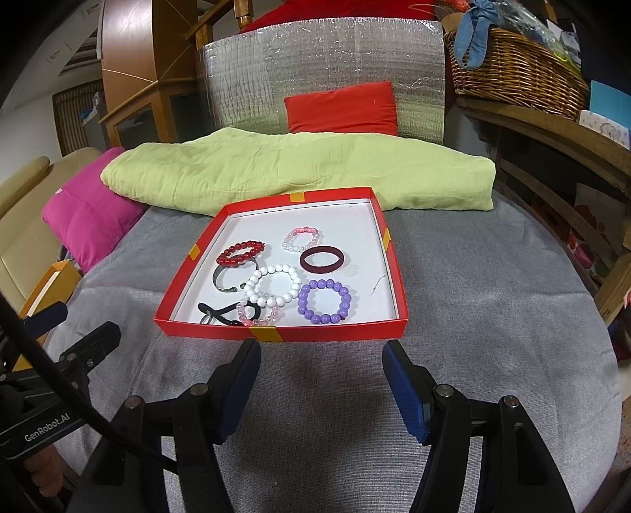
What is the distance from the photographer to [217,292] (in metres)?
0.277

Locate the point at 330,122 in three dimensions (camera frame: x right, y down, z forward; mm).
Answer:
(39, -554, 732)

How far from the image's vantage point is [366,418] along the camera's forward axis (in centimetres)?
16.1

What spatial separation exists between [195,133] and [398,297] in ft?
3.571

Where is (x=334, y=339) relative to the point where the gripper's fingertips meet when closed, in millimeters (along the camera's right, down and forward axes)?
(12, 18, 84)

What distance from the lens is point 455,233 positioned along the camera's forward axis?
1.088 feet

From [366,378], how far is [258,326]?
4.05 inches

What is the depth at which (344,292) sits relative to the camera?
248 mm

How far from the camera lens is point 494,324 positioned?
0.208 meters

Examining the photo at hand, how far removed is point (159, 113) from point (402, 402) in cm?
109.9

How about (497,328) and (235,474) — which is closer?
(235,474)

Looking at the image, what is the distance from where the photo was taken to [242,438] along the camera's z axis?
15.4cm

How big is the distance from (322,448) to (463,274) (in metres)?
0.251

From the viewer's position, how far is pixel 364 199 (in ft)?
1.267

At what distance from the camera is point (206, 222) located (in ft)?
1.428

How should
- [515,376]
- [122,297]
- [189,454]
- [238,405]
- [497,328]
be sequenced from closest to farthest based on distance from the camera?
1. [189,454]
2. [238,405]
3. [515,376]
4. [497,328]
5. [122,297]

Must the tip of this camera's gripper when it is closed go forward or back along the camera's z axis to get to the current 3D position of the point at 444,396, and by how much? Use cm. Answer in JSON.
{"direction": "back", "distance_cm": 5.9}

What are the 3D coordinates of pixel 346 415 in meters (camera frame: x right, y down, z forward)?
(0.020, 0.106, 0.165)

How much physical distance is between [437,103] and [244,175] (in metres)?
0.771

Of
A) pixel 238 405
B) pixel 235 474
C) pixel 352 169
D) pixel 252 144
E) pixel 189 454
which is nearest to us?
pixel 189 454

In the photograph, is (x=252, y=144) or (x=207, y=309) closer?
(x=207, y=309)

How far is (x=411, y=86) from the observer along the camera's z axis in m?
0.635

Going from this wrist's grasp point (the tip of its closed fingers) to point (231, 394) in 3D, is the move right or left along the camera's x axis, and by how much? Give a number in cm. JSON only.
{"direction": "left", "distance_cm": 3.3}

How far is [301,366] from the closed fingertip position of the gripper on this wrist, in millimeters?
84

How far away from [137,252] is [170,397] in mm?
347

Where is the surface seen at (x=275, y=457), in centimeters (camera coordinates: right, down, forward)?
(-3.3, 13.4, 14.3)
